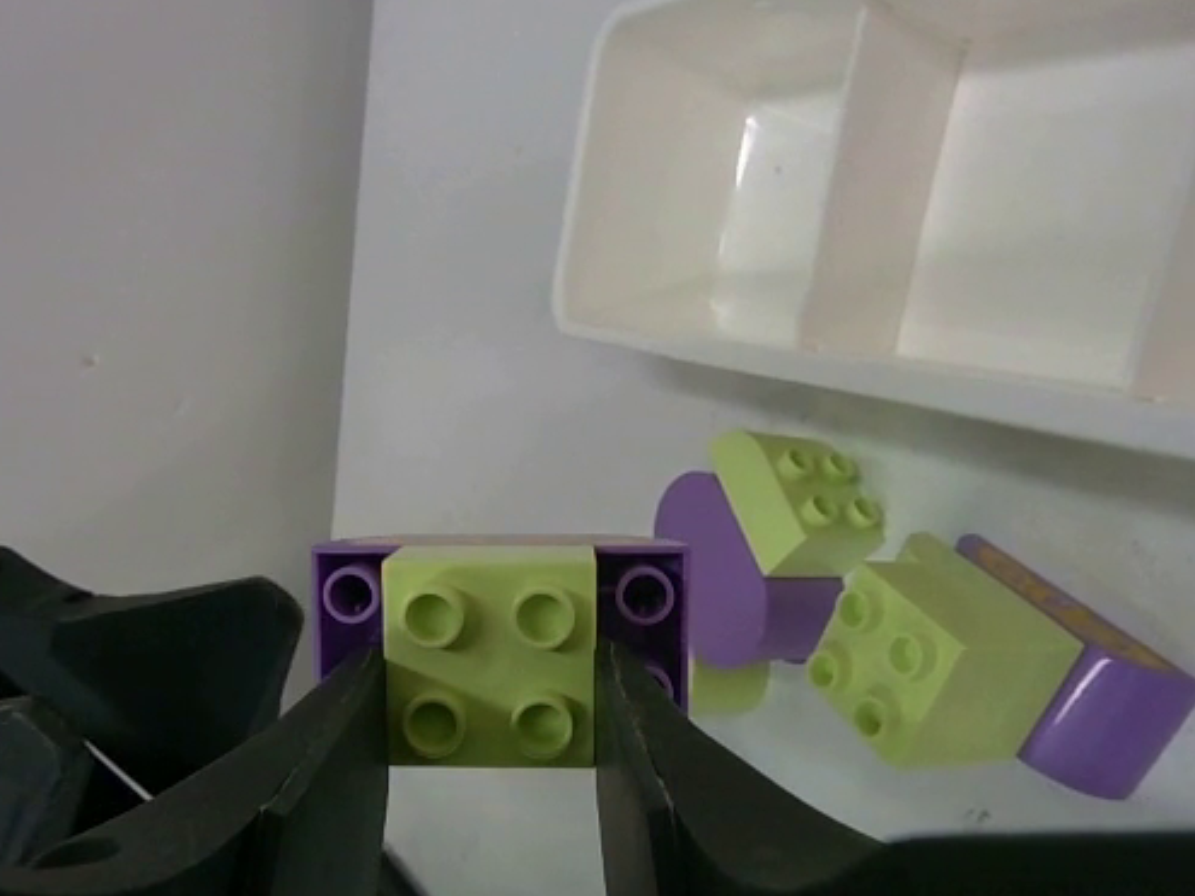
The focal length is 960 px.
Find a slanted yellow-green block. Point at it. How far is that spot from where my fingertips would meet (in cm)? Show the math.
Where the fingertips would meet: pixel (494, 664), depth ≈ 14.9 cm
Slanted yellow-green block: pixel (935, 660), depth ≈ 18.4 cm
Ahead = object depth − fingertip depth = 18.4 − 14.9 = 3.5 cm
Right of the fingertips ≈ 8.4 cm
Down from the fingertips ≈ 0.4 cm
Distance = √(ahead² + right² + down²) = √(3.5² + 8.4² + 0.4²) = 9.1 cm
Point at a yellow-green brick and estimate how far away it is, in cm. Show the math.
Position in the image: (488, 624)
Edges: (488, 547), (488, 766)
Span in pixels = 766 − 547 = 219 px
True span ≈ 3.3 cm
Depth = focal length × true span / span in pixels = 960 × 3.3 / 219 = 14.5 cm
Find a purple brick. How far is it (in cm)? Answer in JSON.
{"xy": [1121, 704], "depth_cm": 19.7}
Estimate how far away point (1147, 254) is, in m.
0.201
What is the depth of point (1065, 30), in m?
0.213
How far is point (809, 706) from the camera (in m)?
0.289
